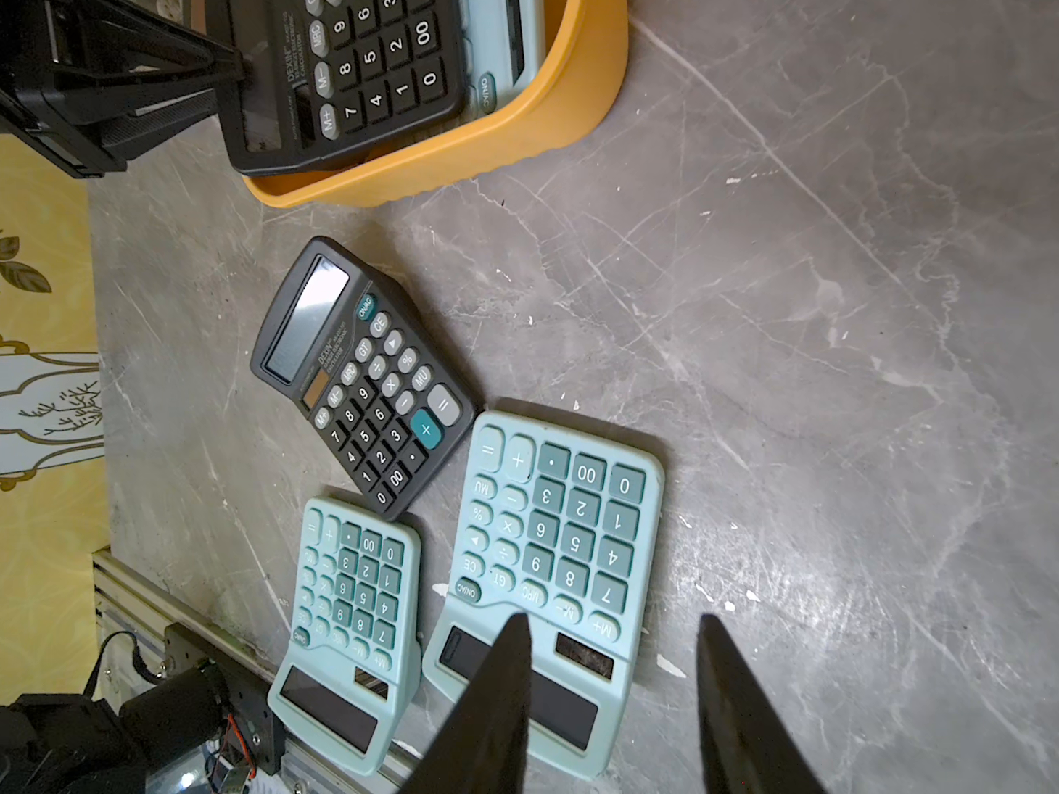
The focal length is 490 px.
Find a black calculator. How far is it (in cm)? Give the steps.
Pixel: (345, 351)
Edges: (285, 278), (440, 467)
Apparent size = sqrt((440 - 285)**2 + (467 - 278)**2) = 244 px
Physical size ~ 15.3 cm
Depth = focal length * physical size / apparent size = 490 * 15.3 / 244 = 30.7 cm
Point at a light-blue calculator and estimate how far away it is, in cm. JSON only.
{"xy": [563, 493], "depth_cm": 26.0}
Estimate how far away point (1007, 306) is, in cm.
18.4
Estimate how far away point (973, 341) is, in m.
0.19
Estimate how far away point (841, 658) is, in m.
0.22
